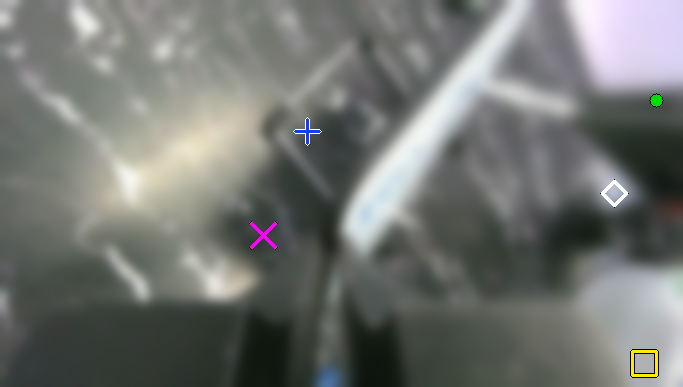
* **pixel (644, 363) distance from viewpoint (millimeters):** 664
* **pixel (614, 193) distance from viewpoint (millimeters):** 635
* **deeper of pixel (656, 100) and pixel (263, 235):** pixel (263, 235)
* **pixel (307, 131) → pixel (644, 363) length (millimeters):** 808
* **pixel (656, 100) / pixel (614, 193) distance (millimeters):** 542
